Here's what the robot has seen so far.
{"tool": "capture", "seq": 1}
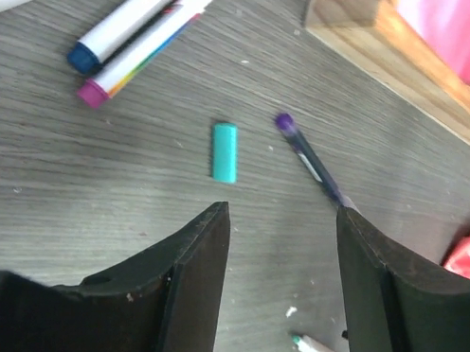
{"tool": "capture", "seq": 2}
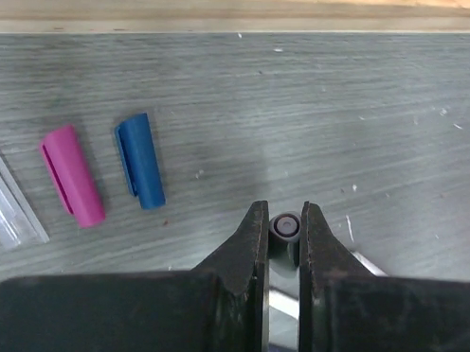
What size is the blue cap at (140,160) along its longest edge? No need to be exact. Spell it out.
four centimetres
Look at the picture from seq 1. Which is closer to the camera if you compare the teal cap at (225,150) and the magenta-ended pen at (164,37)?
the magenta-ended pen
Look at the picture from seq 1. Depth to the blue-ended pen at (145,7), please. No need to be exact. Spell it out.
fifteen centimetres
